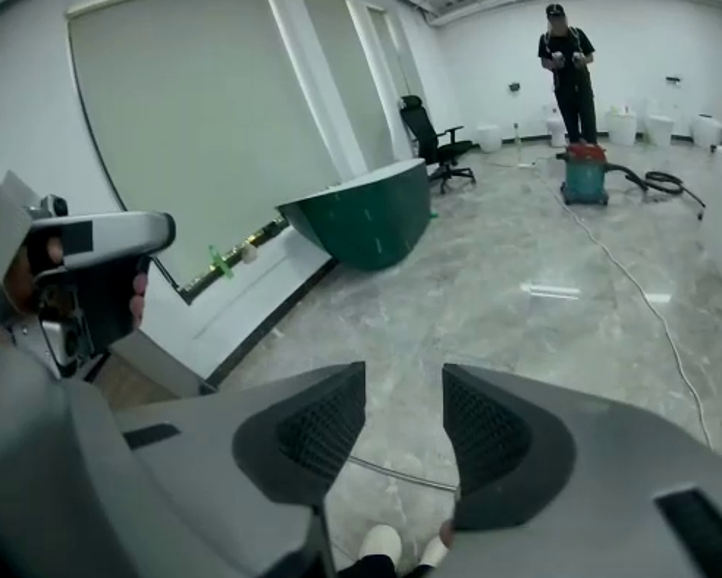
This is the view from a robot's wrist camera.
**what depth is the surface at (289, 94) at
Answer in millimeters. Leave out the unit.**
1412

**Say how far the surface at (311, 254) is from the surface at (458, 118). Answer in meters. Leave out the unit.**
3.968

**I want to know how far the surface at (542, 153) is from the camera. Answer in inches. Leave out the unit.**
85.8

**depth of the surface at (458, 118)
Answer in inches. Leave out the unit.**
126.0

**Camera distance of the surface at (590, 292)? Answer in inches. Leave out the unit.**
27.2

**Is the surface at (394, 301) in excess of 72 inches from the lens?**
No.

